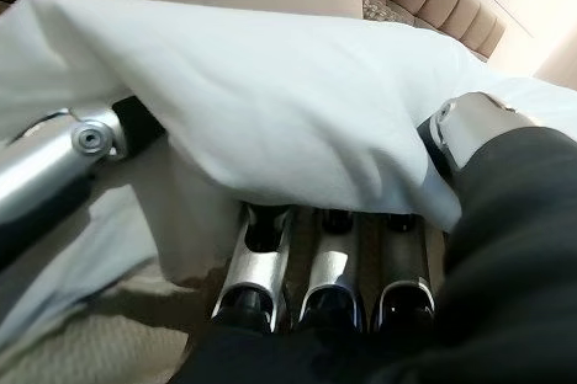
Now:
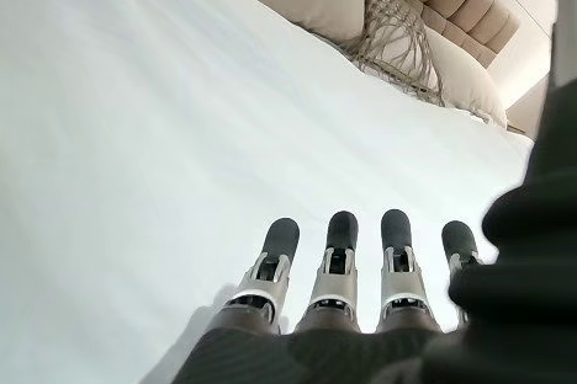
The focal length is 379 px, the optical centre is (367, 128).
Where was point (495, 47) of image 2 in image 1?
[485, 51]
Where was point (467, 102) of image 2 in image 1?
hidden
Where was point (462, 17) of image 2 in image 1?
[453, 25]
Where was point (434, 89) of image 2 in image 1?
hidden
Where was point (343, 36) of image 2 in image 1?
hidden
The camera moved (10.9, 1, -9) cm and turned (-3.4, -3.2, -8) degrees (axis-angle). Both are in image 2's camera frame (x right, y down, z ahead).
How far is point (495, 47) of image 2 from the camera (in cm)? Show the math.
Same point in image 1: (485, 51)
Lens distortion: small
With the camera's turn undone = (485, 51) rotated by (3.4, 3.2, 8) degrees = (522, 45)
Shift in x = 522 - 495 = 27 px
Pixels from centre = 522 - 367 = 155 px
Depth = (focal length * move right - pixels from centre * move ahead) / shift = (379 * 10.9 - 155 * (-9)) / 27 = (4131.1 - (-1395)) / 27 = 5526.1 / 27 = 204.7 cm
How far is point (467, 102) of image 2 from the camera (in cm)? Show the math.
Same point in image 1: hidden, so can't triangulate
Depth: about 156.7 cm
